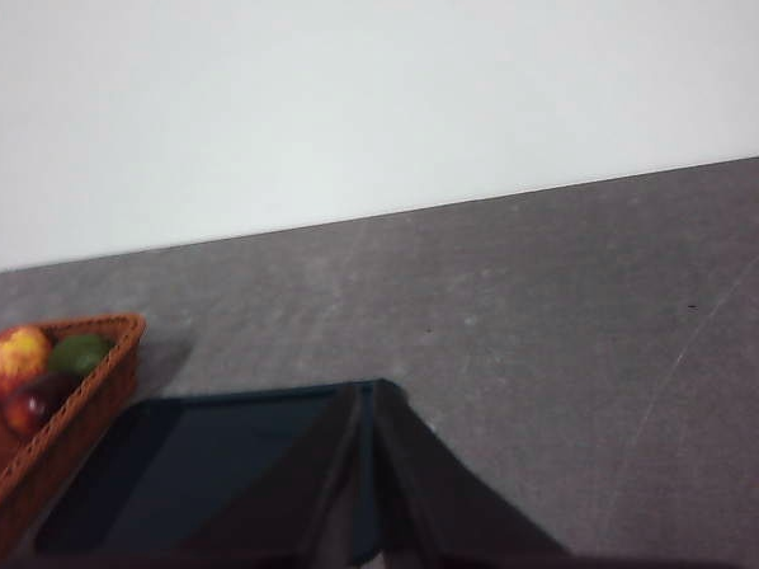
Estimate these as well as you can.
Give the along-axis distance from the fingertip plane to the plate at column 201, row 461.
approximately 26.5 centimeters
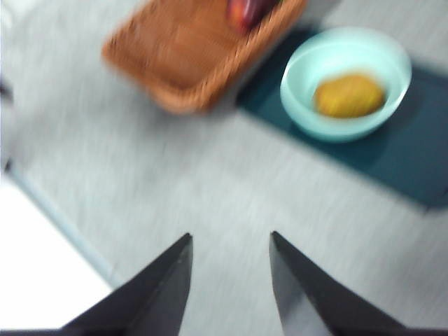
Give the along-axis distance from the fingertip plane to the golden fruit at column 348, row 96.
approximately 22.1 centimeters
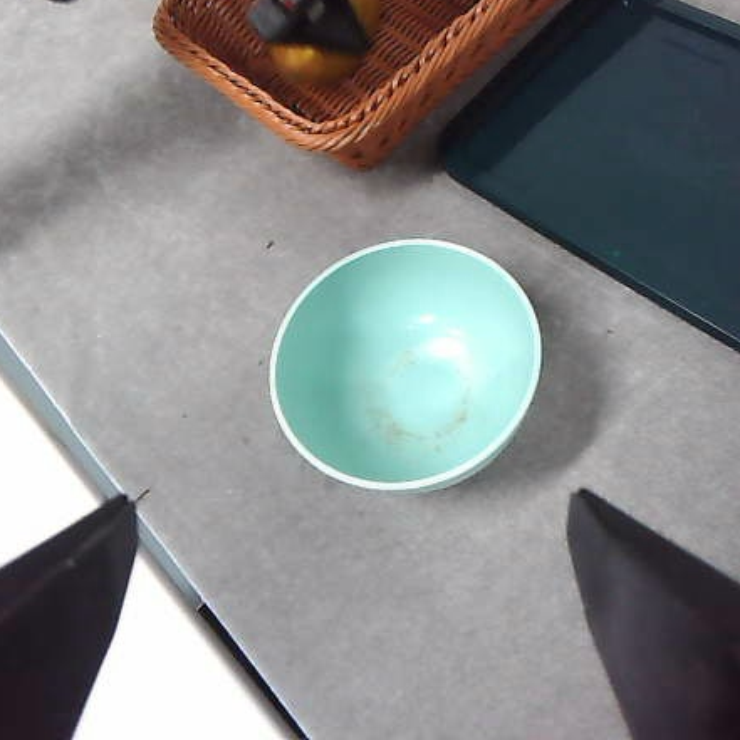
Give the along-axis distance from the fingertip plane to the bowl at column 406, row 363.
approximately 25.0 centimeters
